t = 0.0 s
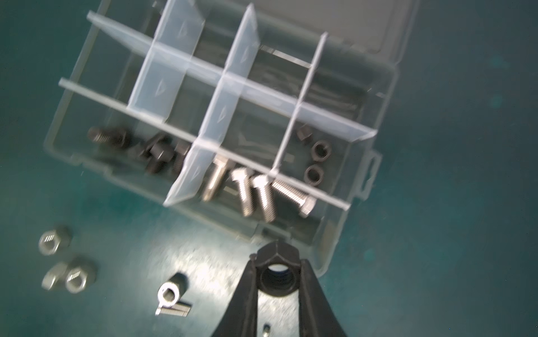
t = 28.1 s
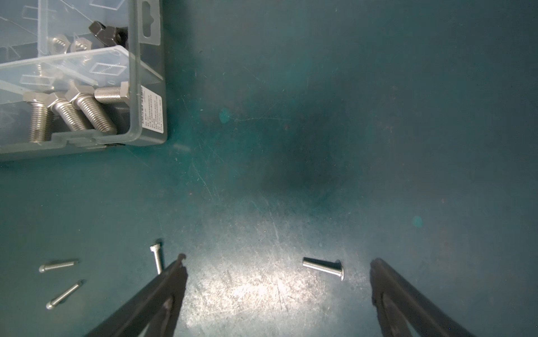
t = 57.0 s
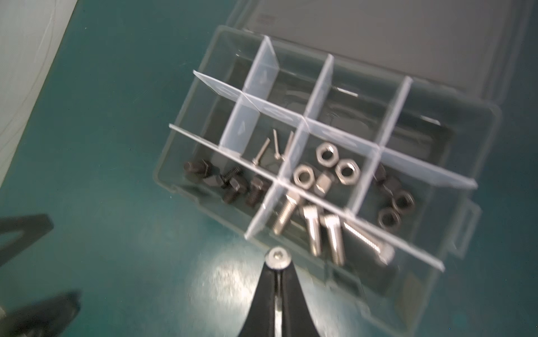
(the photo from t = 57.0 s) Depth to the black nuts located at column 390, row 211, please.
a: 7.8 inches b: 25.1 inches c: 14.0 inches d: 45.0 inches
a: 7.8 inches
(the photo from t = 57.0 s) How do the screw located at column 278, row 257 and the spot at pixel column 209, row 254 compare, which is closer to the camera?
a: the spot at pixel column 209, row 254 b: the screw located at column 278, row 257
b: the screw located at column 278, row 257
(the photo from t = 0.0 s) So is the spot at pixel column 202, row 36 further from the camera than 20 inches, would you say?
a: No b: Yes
a: No
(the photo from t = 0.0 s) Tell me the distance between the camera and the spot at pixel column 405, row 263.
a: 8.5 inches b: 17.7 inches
a: 8.5 inches
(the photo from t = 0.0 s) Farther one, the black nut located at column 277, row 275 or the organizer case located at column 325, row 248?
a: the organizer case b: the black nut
a: the organizer case
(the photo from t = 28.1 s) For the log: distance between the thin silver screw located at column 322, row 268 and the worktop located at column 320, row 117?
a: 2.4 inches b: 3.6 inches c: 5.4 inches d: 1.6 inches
c: 5.4 inches
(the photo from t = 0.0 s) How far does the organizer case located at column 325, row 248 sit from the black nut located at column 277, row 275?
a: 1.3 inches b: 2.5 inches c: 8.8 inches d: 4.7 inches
d: 4.7 inches
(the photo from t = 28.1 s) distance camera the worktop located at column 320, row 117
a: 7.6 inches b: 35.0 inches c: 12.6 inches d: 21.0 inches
a: 7.6 inches
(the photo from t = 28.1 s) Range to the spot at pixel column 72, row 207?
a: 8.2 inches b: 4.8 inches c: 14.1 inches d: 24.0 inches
a: 8.2 inches
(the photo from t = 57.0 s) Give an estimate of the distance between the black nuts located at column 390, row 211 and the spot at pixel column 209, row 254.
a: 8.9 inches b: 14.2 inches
a: 8.9 inches
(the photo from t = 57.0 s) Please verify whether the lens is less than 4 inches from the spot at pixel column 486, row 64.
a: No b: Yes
a: No
